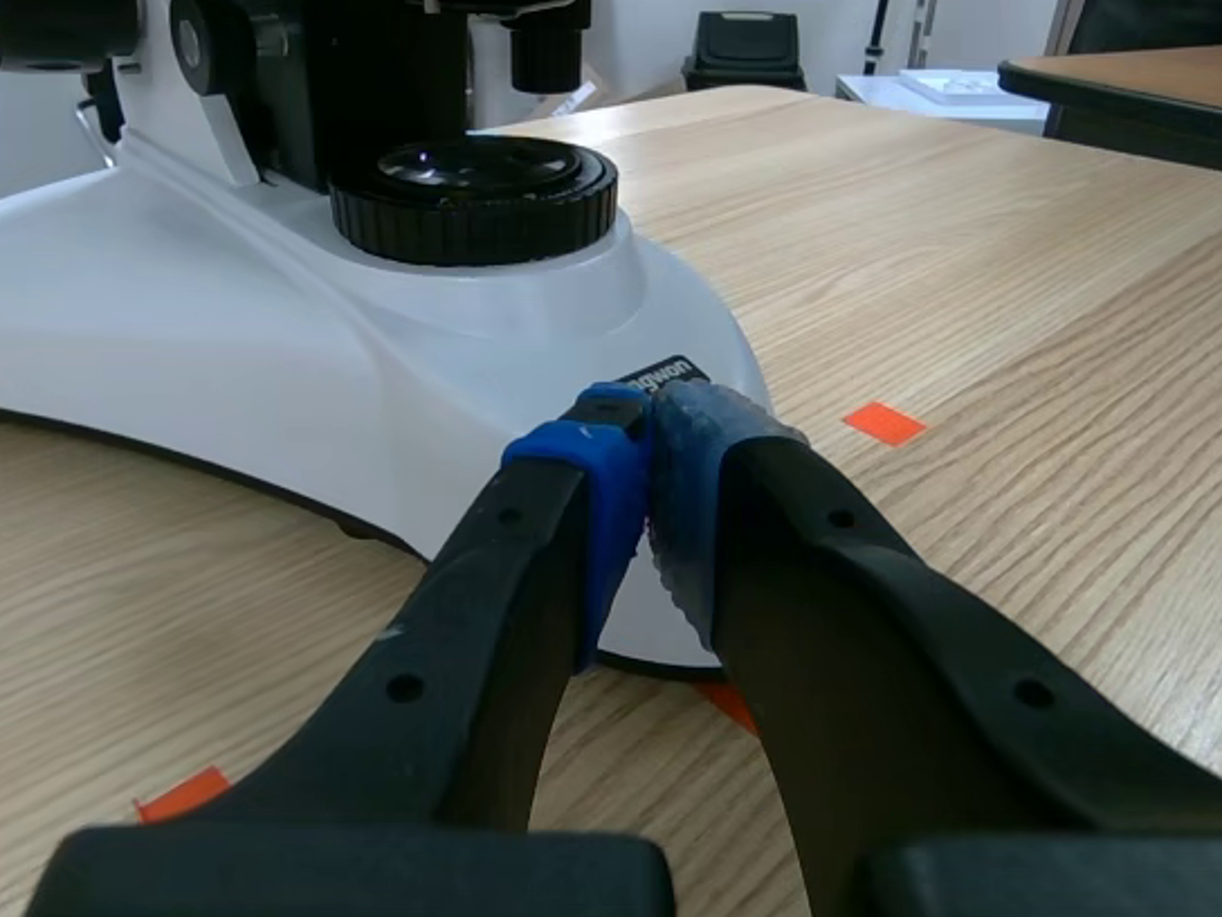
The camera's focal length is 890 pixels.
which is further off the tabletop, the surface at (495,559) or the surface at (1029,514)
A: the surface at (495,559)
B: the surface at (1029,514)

A

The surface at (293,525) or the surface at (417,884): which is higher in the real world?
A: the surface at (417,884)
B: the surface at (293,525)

A

